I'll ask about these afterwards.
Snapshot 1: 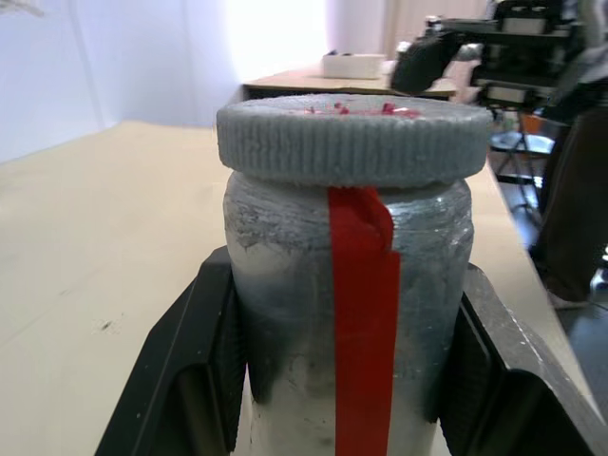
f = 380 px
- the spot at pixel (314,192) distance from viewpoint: 58 mm
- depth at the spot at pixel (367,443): 68 mm
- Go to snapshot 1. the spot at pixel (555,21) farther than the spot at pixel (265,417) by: 89 mm
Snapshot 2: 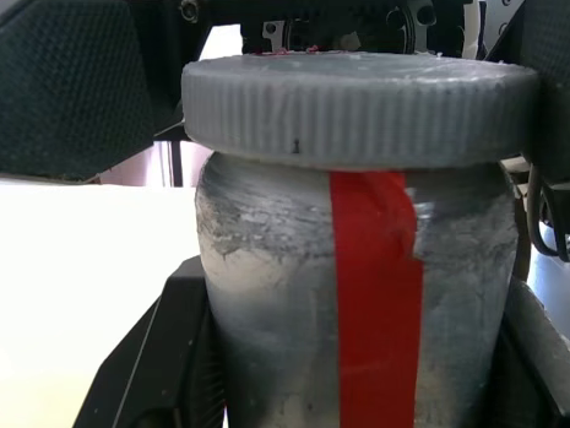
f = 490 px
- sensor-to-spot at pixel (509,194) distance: 62 mm
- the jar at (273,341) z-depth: 63 mm
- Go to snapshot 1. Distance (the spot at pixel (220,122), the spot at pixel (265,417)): 59 mm
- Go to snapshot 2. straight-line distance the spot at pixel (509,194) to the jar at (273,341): 36 mm
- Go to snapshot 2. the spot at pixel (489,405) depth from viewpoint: 69 mm
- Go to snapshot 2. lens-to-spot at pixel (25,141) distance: 64 mm
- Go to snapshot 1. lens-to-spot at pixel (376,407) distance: 65 mm
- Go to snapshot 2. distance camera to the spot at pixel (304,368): 63 mm
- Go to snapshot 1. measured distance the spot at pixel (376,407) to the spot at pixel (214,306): 34 mm
